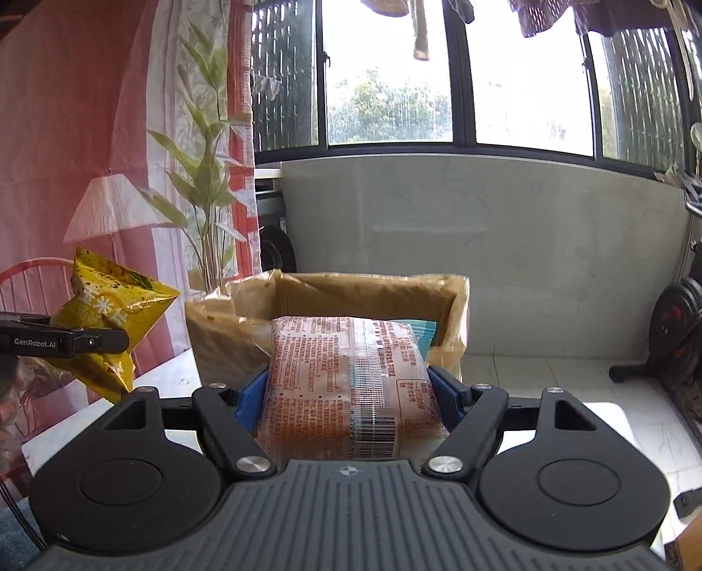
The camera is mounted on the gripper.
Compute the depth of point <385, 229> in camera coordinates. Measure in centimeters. 156.6 centimeters
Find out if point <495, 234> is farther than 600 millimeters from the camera Yes
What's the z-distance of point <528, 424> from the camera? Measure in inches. 3.2 inches
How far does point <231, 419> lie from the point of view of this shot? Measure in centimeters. 7.4 centimeters
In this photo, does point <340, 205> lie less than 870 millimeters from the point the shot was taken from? No
